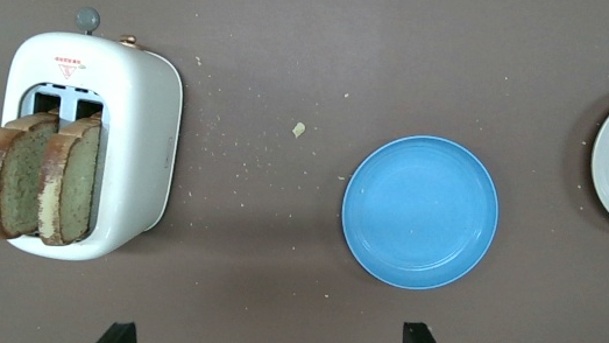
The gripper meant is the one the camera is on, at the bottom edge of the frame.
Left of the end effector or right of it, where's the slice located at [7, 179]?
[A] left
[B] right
[A]
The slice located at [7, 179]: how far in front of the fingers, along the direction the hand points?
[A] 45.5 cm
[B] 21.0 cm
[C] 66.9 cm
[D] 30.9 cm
[B]
